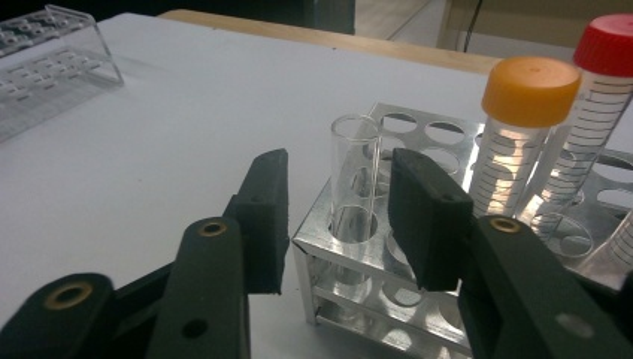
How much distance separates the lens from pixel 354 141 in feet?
0.311

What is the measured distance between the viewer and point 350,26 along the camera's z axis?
1.962 meters

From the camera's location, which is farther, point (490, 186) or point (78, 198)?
point (78, 198)

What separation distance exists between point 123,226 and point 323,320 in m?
0.152

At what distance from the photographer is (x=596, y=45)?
9.2 cm

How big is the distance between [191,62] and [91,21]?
11.0 centimetres

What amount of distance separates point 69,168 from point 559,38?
150.5 centimetres

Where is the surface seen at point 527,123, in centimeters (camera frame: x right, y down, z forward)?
(5.4, -1.4, 8.3)

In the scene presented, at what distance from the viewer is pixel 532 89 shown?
0.256ft

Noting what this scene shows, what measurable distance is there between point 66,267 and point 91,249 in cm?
1.6

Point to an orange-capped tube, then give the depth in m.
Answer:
[526,112], 0.081 m

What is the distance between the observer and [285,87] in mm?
348

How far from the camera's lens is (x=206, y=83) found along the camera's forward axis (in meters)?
0.362

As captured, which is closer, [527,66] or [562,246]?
[527,66]

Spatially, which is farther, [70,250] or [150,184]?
[150,184]

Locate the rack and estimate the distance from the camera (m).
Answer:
(417,127), 0.163 m

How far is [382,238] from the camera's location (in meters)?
0.116

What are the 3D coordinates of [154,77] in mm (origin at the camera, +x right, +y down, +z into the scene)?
(-189, -120, 379)

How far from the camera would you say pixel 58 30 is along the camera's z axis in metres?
0.304

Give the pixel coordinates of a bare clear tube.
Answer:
(356, 150)

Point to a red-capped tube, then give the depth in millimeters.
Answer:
(608, 74), 92 millimeters
